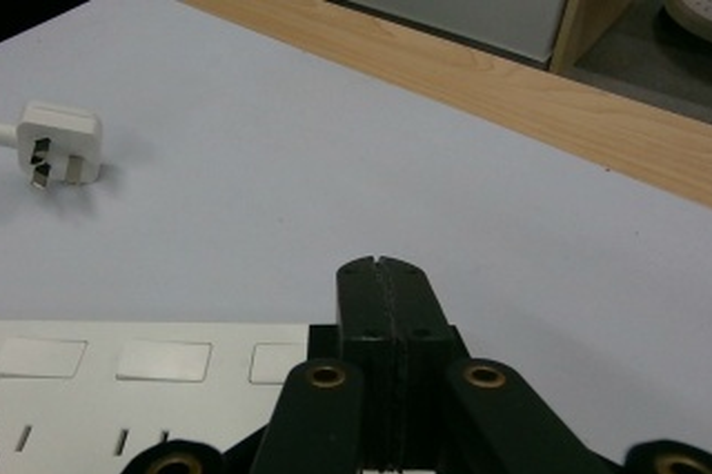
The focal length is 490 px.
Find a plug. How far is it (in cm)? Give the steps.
Position in the image: (58, 132)
Endpoints: (58, 105), (58, 179)
Size in the image = 179 − 105 = 74 px
Physical size ≈ 3.6 cm
Distance from the camera = focal length × physical size / size in the image = 490 × 3.6 / 74 = 23.8 cm
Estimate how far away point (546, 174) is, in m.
0.233
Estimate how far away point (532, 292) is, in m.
0.193
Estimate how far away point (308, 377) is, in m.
0.070
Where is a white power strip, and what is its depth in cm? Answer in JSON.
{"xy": [16, 408], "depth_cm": 15.2}
